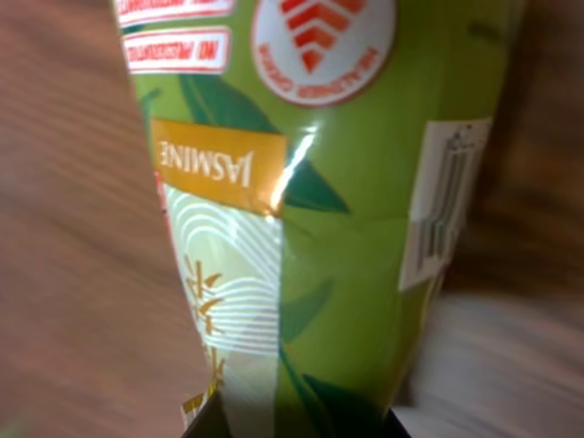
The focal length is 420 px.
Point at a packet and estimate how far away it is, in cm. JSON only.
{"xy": [317, 101], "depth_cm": 5.2}
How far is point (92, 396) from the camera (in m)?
0.191
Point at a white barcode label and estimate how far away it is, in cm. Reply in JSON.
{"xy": [458, 137], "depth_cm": 5.6}
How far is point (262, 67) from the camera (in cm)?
5.3
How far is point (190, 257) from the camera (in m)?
0.066
